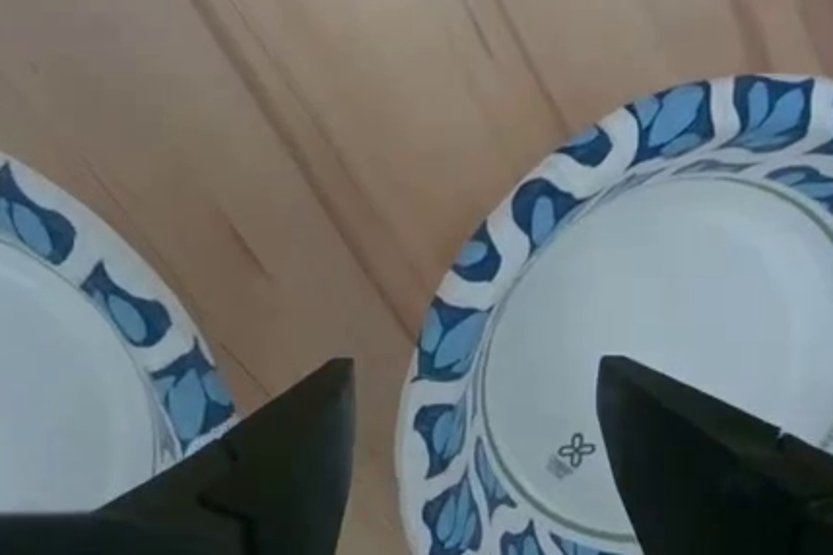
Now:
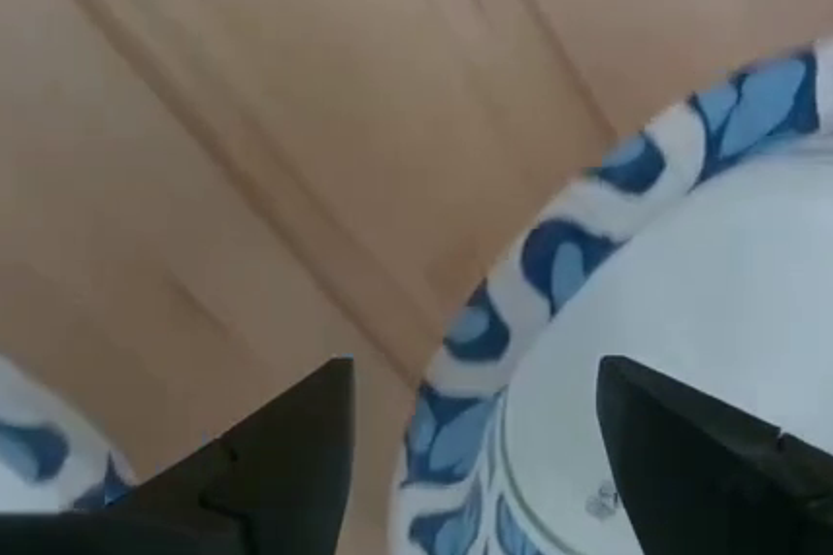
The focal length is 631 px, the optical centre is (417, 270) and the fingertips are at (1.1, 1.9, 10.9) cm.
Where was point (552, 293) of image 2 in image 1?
[532, 236]
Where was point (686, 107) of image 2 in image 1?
[626, 110]
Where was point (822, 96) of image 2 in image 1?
[715, 112]
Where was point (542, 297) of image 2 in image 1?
[525, 238]
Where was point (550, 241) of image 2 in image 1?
[531, 195]
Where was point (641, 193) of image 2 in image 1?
[595, 165]
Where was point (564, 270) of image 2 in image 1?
[540, 219]
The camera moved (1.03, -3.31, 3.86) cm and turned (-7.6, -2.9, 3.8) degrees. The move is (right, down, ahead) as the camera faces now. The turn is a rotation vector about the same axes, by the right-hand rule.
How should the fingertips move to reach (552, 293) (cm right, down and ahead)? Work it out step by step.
In image 1: (532, 236)
Lens distortion: small
Without the rotation = (532, 236) rotated by (7.6, 2.9, -3.8) degrees = (562, 141)
Disparity in y = 141 - 293 = -152 px
Pixels from centre = 141 - 270 = -129 px
Depth = (focal length * move down - pixels from centre * move ahead) / disparity = (631 * (-3.31) - (-129) * 3.86) / (-152) = (-2088.61 - (-497.94)) / (-152) = -1590.67 / (-152) = 10.5 cm
Right of the camera = (x - centre x) * depth / focal length = (552 - 417) * 10.5 / 631 = 2.2 cm
Down from the camera = (y - centre y) * depth / focal length = (293 - 270) * 10.5 / 631 = 0.4 cm
From the fingertips = (right, down, depth) - fingertips = (2.2, 0.4, 10.5) - (1.1, 1.9, 10.9) = (1.1, -1.5, -0.4) cm
Between the fingers? maybe
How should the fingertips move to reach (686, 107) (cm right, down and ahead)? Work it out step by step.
In image 1: (626, 110)
Lens distortion: small
Without the rotation = (626, 110) rotated by (7.6, 2.9, -3.8) degrees = (658, -2)
Disparity in y = -2 - 107 = -109 px
Pixels from centre = -2 - 270 = -272 px
Depth = (focal length * move down - pixels from centre * move ahead) / disparity = (631 * (-3.31) - (-272) * 3.86) / (-109) = (-2088.61 - (-1049.92)) / (-109) = -1038.69 / (-109) = 9.5 cm
Right of the camera = (x - centre x) * depth / focal length = (686 - 417) * 9.5 / 631 = 4.0 cm
Down from the camera = (y - centre y) * depth / focal length = (107 - 270) * 9.5 / 631 = -2.5 cm
From the fingertips = (right, down, depth) - fingertips = (4.0, -2.5, 9.5) - (1.1, 1.9, 10.9) = (2.9, -4.4, -1.4) cm
Between the fingers? no
